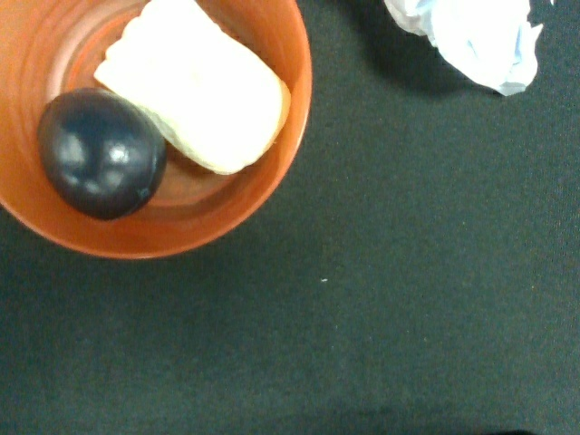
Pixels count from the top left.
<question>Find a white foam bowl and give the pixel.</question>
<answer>I can't spot any white foam bowl.</answer>
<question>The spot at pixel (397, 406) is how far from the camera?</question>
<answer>22.8 centimeters.</answer>
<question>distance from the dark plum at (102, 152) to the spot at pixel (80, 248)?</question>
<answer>3.4 centimeters.</answer>
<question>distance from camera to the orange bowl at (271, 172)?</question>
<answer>19.2 centimeters.</answer>
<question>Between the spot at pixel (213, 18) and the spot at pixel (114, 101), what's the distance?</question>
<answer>5.8 centimeters.</answer>
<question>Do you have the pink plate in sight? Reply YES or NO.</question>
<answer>NO.</answer>
